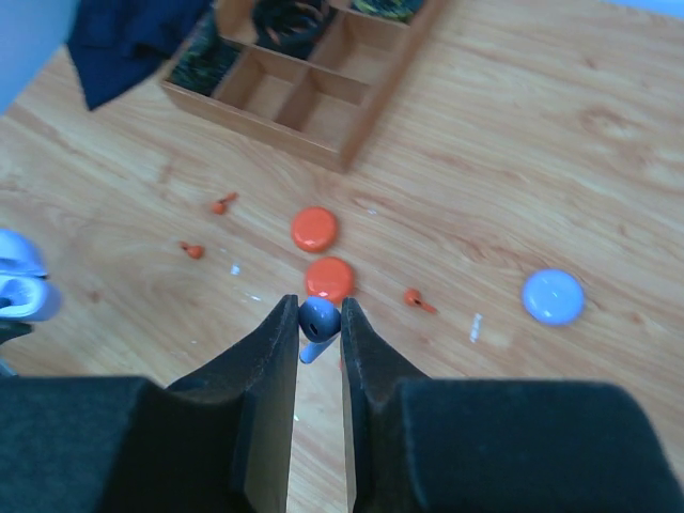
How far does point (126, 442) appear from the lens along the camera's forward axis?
0.112 feet

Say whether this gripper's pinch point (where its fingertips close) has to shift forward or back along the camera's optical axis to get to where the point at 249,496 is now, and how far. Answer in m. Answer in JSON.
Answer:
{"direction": "back", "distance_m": 0.078}

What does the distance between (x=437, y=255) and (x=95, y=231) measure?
40.8 cm

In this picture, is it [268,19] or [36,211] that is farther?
[36,211]

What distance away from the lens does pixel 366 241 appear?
0.432 meters

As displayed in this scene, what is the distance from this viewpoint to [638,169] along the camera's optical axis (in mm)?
402

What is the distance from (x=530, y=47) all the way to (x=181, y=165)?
0.437 m

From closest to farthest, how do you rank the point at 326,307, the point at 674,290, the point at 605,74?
the point at 326,307 < the point at 674,290 < the point at 605,74

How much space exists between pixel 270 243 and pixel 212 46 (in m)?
0.234

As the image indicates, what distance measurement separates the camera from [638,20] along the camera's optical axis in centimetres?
45.7

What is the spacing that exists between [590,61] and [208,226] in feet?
1.517

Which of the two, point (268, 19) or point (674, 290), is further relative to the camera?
point (268, 19)

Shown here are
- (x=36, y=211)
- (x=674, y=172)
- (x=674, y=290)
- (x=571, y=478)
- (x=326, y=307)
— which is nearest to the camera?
(x=571, y=478)

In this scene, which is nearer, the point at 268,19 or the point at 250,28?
the point at 268,19

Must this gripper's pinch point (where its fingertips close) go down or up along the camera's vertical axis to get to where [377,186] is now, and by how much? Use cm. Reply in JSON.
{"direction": "up", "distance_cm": 9.2}

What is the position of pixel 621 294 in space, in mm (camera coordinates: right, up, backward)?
(252, -36, -367)

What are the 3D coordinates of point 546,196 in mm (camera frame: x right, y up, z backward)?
(207, 57, -411)

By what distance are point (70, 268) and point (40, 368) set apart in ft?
0.380

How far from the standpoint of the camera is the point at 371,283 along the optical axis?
0.415 meters

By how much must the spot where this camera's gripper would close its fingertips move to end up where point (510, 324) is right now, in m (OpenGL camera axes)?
(0.163, -0.045, -0.228)

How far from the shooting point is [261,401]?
0.237ft

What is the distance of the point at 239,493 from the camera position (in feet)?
0.218

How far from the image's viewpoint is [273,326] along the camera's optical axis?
0.372 feet

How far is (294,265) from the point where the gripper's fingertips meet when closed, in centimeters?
29.2

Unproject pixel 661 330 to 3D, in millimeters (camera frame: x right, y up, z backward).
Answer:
(276, -66, -352)

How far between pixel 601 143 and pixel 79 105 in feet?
2.188

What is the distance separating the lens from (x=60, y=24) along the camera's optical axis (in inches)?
25.52
